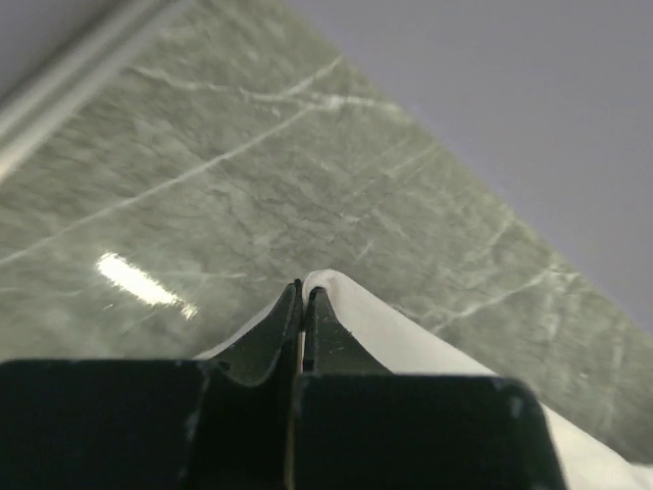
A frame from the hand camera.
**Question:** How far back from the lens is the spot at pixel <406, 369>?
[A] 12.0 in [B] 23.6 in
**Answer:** [A]

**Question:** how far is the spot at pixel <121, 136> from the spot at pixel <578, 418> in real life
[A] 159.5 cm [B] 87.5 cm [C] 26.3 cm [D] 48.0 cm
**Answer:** [D]

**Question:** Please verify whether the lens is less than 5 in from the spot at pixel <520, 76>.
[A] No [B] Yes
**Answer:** [A]

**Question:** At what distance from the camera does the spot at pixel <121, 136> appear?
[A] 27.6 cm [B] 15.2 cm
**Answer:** [A]

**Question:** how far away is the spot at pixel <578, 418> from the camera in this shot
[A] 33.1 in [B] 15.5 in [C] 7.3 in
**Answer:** [B]

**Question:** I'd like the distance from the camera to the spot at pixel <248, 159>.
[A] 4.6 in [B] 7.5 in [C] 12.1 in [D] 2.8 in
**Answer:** [C]

